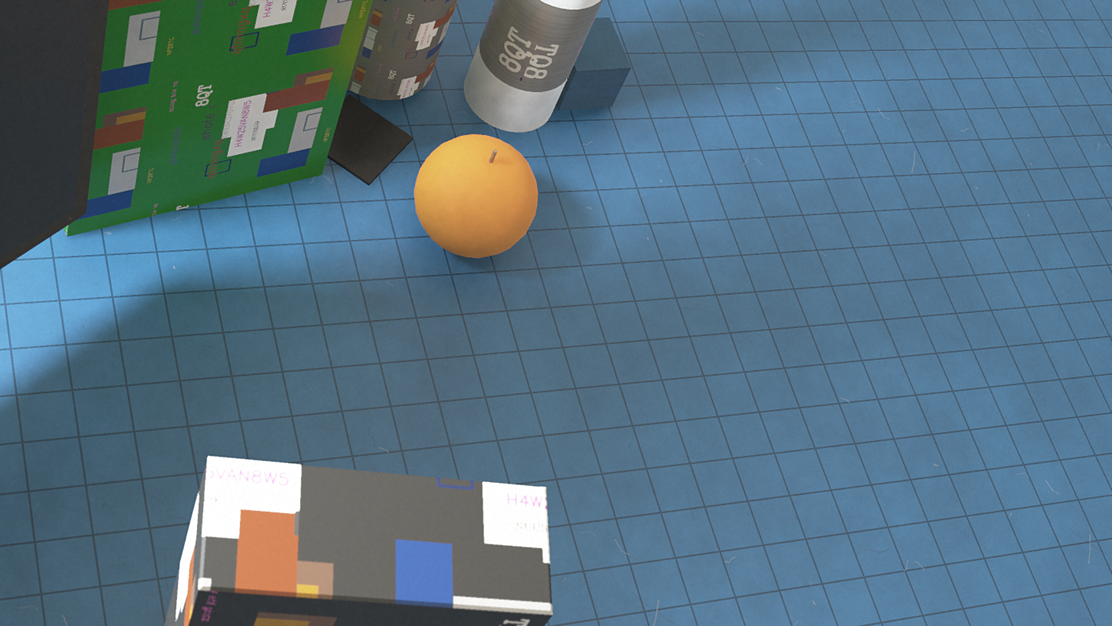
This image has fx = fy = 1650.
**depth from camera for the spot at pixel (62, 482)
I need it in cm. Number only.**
83.6

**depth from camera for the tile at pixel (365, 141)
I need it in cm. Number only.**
100.9

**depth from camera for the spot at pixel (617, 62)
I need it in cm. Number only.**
105.6

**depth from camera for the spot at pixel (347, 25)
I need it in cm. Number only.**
87.4

